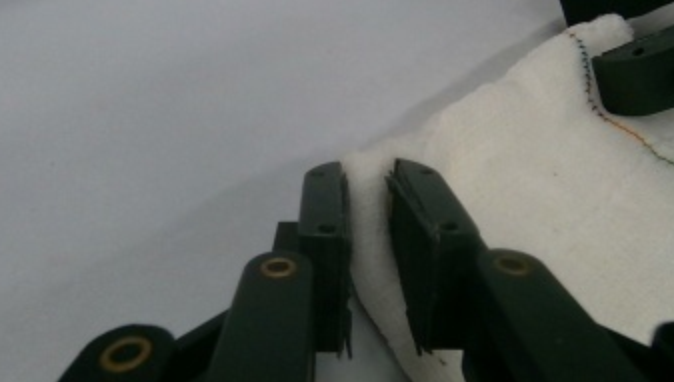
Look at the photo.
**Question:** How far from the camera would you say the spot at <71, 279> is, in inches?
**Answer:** 4.0 in

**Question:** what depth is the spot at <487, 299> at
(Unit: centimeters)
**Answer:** 6.4 cm

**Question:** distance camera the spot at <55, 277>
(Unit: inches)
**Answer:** 4.0 in

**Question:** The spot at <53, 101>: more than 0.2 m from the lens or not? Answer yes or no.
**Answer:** no

